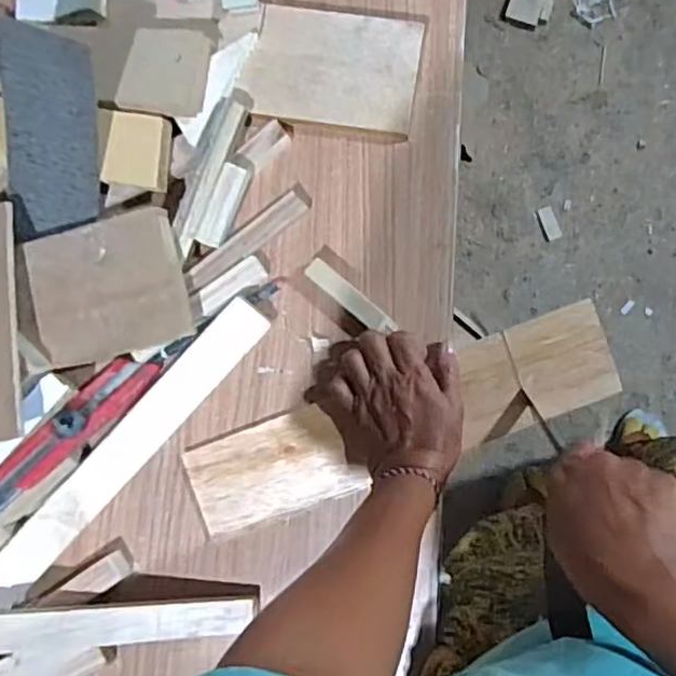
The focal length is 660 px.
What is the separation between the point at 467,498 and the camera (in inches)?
35.97

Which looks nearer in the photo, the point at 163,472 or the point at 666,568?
the point at 666,568

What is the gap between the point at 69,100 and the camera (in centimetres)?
48.9

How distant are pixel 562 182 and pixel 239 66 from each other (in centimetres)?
85.2

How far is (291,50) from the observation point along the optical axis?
513 mm

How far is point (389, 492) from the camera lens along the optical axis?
1.375ft

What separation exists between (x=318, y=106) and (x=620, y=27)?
3.261ft

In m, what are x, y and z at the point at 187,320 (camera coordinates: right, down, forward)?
(-0.107, -0.013, 0.513)

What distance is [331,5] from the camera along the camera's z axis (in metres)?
0.525

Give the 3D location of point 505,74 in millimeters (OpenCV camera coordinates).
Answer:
(326, -511, 1228)

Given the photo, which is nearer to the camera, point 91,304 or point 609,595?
point 609,595

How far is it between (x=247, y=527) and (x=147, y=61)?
353mm

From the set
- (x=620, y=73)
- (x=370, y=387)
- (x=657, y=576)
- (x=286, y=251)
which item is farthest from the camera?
(x=620, y=73)

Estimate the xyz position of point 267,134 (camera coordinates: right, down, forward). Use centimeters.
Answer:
(-5.1, -15.9, 52.5)

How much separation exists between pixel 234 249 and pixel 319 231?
2.59 inches

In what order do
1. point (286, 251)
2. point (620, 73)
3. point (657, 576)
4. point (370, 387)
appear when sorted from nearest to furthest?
1. point (657, 576)
2. point (370, 387)
3. point (286, 251)
4. point (620, 73)

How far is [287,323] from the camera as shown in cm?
52.4

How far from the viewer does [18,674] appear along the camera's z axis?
1.801 ft

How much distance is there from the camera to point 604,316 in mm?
1194

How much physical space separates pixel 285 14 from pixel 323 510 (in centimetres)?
38.0

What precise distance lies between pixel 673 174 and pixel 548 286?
0.323 meters

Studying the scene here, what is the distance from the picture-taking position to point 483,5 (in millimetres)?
1236
